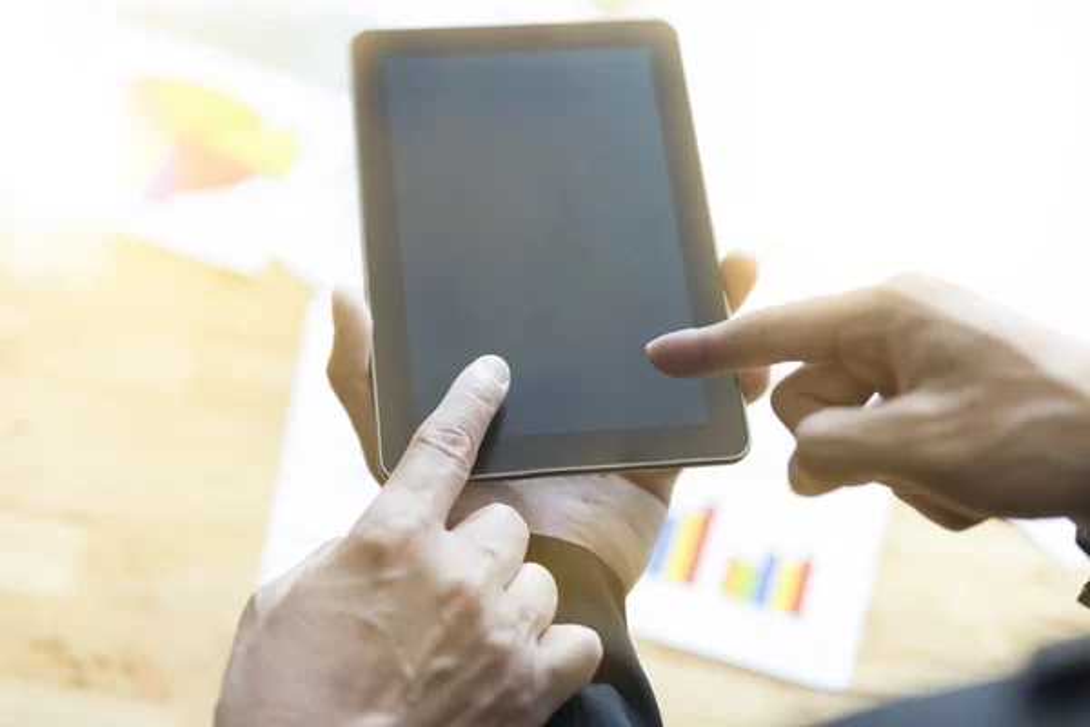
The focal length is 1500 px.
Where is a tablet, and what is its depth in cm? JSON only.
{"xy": [538, 240], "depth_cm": 58.4}
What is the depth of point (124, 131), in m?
0.72
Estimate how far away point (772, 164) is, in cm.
73.8
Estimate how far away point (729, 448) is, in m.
0.56
